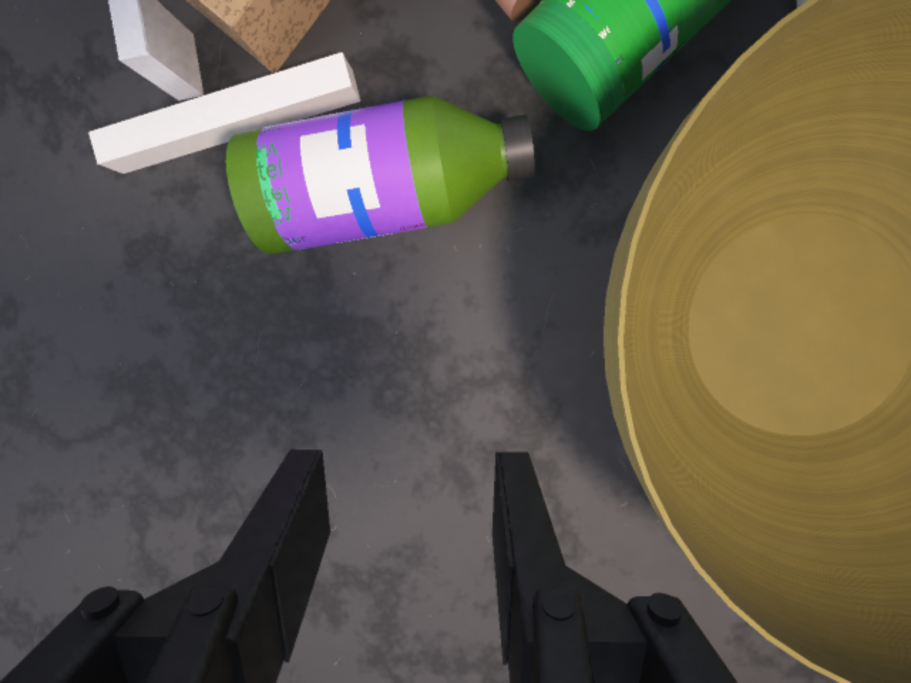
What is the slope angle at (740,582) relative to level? 78 degrees
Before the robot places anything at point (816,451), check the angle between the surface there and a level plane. 39 degrees
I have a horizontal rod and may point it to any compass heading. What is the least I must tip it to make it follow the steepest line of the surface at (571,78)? 90 degrees
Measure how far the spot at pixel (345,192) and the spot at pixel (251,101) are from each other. 9.3 centimetres
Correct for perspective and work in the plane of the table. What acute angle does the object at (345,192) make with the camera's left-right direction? 9 degrees
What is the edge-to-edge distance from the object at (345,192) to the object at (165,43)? 5.3 centimetres
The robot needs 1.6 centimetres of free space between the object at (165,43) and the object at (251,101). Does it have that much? no
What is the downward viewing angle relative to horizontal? 85 degrees
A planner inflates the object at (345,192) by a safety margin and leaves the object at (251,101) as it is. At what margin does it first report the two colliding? 1.5 centimetres
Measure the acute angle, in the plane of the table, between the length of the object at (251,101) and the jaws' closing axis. 15 degrees
